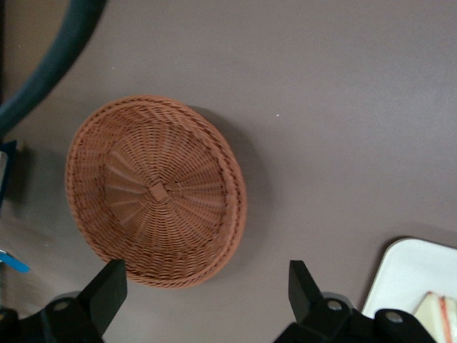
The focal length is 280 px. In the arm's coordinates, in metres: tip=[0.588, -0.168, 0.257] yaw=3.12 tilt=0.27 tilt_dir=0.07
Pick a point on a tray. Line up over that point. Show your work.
Tray: at (414, 268)
Going straight down, the gripper lands at: (267, 178)
Gap right in the picture ≈ 0.203 m
Gap up in the picture ≈ -0.118 m
Picture right, in the arm's axes = (cos(yaw), sin(yaw)) = (cos(3.12), sin(3.12)) = (-1.000, 0.022)
Picture up, in the arm's axes = (-sin(yaw), cos(yaw)) = (-0.022, -1.000)
Move = gap right * picture right + gap up * picture up = 0.203 * (-1.000, 0.022) + (-0.118) * (-0.022, -1.000) = (-0.200, 0.122) m
Target = tip + move = (0.588, -0.168) + (-0.200, 0.122) = (0.388, -0.046) m
Length of the move = sqrt((-0.200)^2 + 0.122^2) = 0.234 m
Lined up before moving (within 0.02 m)? 0.234 >= 0.02, so no
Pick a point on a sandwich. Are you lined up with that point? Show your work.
Sandwich: at (439, 314)
Going straight down, the gripper lands at: (267, 178)
Gap right in the picture ≈ 0.239 m
Gap up in the picture ≈ -0.184 m
Picture right, in the arm's axes = (cos(yaw), sin(yaw)) = (cos(3.12), sin(3.12)) = (-1.000, 0.022)
Picture up, in the arm's axes = (-sin(yaw), cos(yaw)) = (-0.022, -1.000)
Move = gap right * picture right + gap up * picture up = 0.239 * (-1.000, 0.022) + (-0.184) * (-0.022, -1.000) = (-0.235, 0.189) m
Target = tip + move = (0.588, -0.168) + (-0.235, 0.189) = (0.353, 0.021) m
Length of the move = sqrt((-0.235)^2 + 0.189^2) = 0.302 m
Lined up (within 0.02 m)? 0.302 >= 0.02, so no
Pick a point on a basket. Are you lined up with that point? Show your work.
Basket: at (157, 189)
Going straight down, the gripper lands at: (267, 178)
Gap right in the picture ≈ -0.172 m
Gap up in the picture ≈ -0.022 m
Picture right, in the arm's axes = (cos(yaw), sin(yaw)) = (cos(3.12), sin(3.12)) = (-1.000, 0.022)
Picture up, in the arm's axes = (-sin(yaw), cos(yaw)) = (-0.022, -1.000)
Move = gap right * picture right + gap up * picture up = -0.172 * (-1.000, 0.022) + (-0.022) * (-0.022, -1.000) = (0.172, 0.018) m
Target = tip + move = (0.588, -0.168) + (0.172, 0.018) = (0.760, -0.150) m
Length of the move = sqrt(0.172^2 + 0.018^2) = 0.173 m
Lined up (within 0.02 m)? 0.173 >= 0.02, so no
